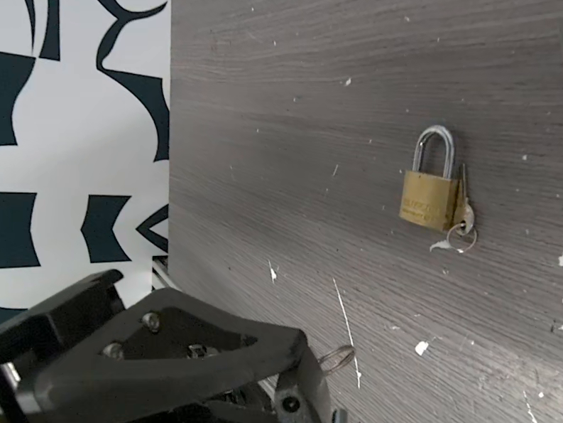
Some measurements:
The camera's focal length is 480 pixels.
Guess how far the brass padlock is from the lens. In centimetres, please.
26.6 centimeters
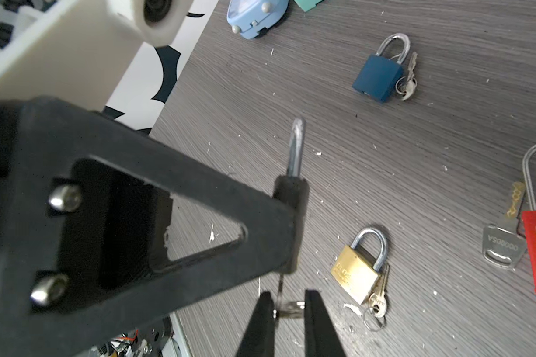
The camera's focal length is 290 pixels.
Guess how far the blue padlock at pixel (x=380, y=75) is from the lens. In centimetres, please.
27.3 centimeters
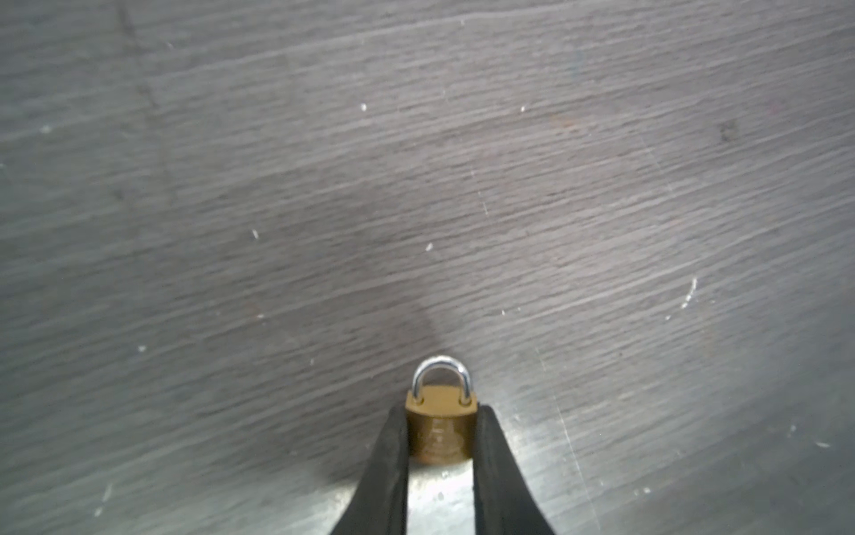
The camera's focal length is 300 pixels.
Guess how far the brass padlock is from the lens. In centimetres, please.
8.8 centimeters
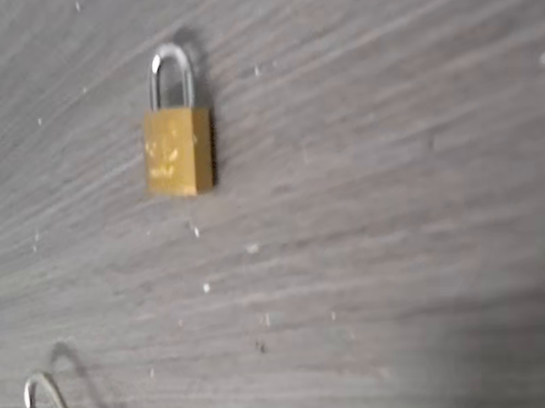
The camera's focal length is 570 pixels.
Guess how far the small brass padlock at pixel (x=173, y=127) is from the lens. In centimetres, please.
14.2 centimeters
